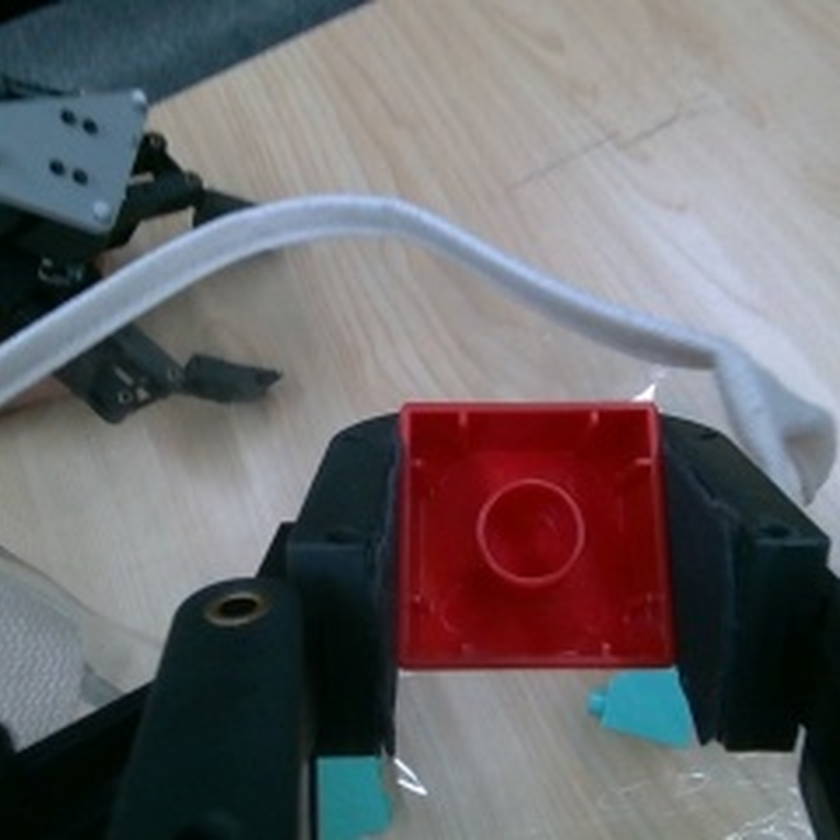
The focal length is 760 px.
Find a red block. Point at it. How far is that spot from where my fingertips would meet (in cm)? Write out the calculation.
Where the fingertips would meet: at (520, 464), depth ~ 11.2 cm
Red block: at (533, 533), depth ~ 9.7 cm
Ahead = object depth - fingertip depth = 9.7 - 11.2 = -1.5 cm
Right of the fingertips ~ 0.0 cm
Down from the fingertips ~ 0.8 cm
Total distance = sqrt(ahead**2 + right**2 + down**2) = sqrt((-1.5)**2 + 0.0**2 + 0.8**2) = 1.7 cm
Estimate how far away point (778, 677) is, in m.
0.08
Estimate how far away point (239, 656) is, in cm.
6.4
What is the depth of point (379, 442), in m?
0.10
